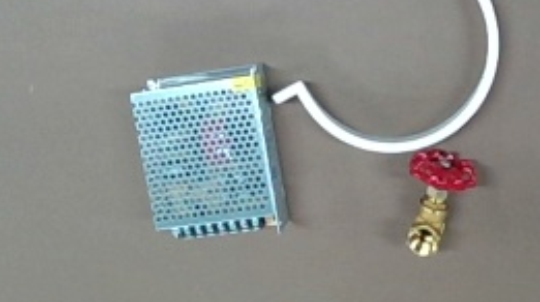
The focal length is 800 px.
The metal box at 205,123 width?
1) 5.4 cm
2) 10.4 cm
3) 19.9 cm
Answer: 2
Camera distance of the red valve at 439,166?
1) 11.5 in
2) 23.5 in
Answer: 2
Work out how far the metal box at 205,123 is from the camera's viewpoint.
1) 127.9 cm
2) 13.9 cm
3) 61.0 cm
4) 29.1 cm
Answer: 3
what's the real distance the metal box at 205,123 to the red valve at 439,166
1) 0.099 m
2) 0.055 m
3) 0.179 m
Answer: 3
